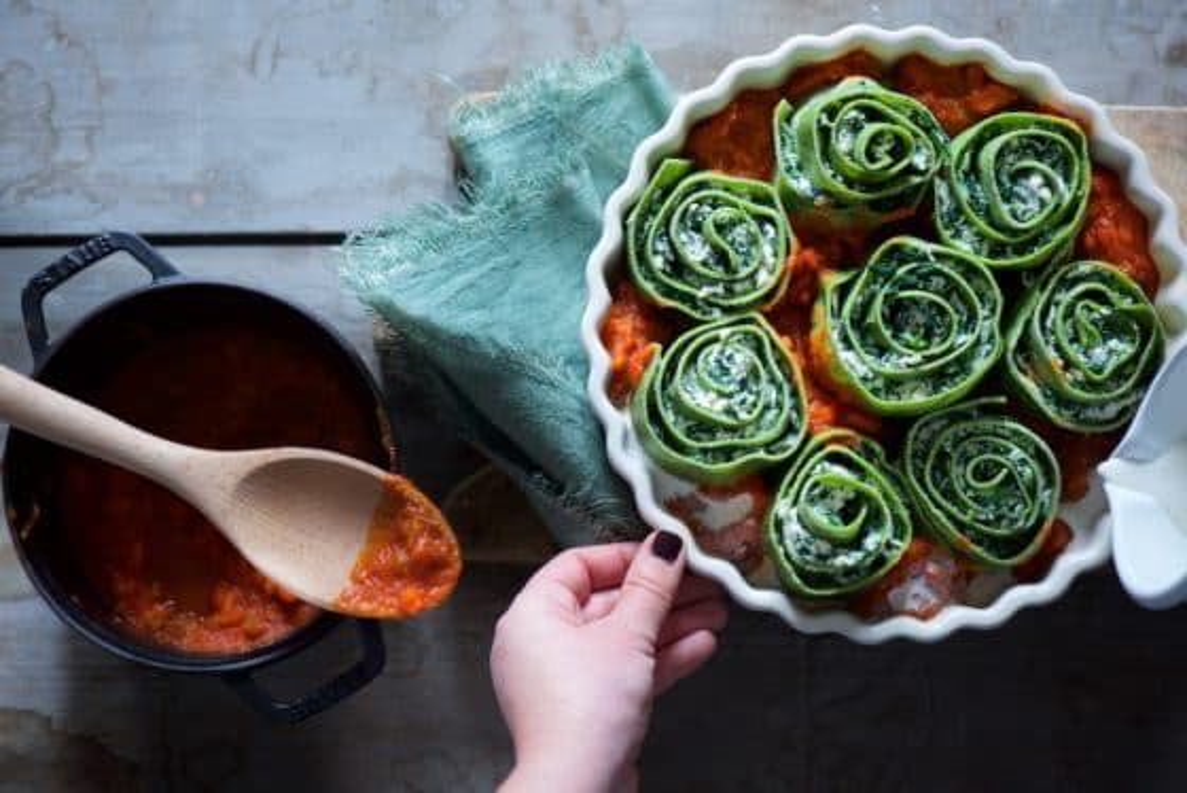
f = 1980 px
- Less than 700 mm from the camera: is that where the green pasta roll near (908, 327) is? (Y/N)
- N
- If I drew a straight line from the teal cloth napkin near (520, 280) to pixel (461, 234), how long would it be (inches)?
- Roughly 1.4 in in a straight line.
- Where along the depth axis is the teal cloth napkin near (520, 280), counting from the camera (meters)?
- That's 0.965 m.
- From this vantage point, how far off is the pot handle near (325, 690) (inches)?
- 36.5 in from the camera.
